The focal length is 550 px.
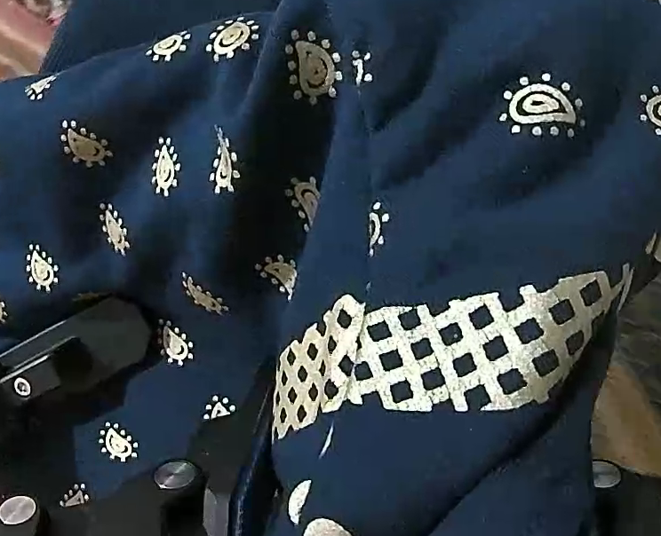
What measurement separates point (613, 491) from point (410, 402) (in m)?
0.035

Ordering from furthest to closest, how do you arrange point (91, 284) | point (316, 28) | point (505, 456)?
point (91, 284)
point (316, 28)
point (505, 456)

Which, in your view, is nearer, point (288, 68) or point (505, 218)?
point (505, 218)

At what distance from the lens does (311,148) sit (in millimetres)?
111

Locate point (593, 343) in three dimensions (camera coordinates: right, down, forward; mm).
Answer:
(39, 12, 76)

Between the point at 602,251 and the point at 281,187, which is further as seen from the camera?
the point at 281,187

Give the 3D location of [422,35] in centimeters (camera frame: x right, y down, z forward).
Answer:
(1.5, -3.9, 8.6)

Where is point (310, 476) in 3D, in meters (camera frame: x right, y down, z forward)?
(-0.004, 0.033, 0.082)

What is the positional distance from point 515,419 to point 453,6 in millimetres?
68

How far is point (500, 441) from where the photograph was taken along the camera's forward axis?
7.2cm

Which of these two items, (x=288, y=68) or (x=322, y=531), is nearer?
(x=322, y=531)

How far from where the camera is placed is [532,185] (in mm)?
79

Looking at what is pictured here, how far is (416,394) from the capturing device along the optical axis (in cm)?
7.8

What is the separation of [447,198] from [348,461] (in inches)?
1.69

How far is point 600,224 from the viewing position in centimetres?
7.3

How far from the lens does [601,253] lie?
73 mm

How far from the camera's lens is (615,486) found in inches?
2.84

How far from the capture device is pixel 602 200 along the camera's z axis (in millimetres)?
74

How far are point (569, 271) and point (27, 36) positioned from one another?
2011 millimetres

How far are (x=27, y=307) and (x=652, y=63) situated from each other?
171 mm

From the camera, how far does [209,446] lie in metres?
0.092

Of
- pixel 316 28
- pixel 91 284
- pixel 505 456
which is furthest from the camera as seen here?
pixel 91 284

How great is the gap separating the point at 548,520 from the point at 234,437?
2.13 inches
